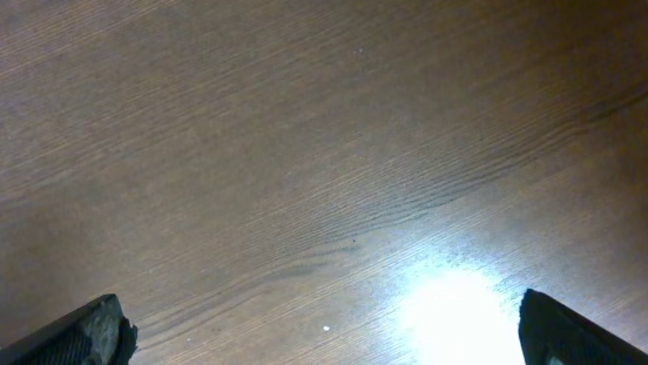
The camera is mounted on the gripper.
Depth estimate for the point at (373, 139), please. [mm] Roughly 367 mm
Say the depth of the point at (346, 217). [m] Roughly 0.370 m
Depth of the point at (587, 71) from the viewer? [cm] Roughly 39.6 cm
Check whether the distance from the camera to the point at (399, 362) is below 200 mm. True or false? False
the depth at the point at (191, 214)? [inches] Roughly 13.7 in
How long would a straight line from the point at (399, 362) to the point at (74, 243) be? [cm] Roughly 33.4 cm
